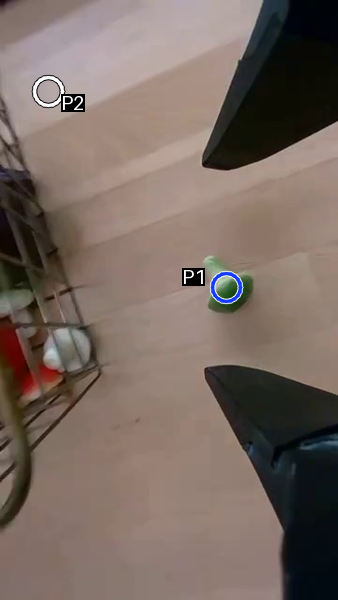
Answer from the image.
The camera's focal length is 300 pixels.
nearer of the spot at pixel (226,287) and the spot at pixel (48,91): The spot at pixel (226,287).
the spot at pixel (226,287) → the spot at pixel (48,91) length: 198 millimetres.
